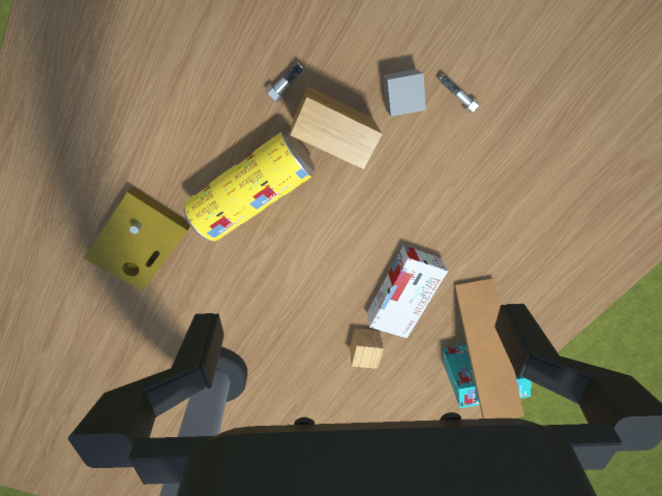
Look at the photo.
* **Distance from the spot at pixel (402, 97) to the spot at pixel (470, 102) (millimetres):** 76
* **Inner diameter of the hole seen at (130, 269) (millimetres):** 19
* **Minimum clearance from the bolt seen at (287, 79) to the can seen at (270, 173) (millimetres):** 27
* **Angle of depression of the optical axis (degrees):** 61
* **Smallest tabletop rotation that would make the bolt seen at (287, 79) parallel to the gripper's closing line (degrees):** 42
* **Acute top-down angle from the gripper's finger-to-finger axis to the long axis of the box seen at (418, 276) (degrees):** 67
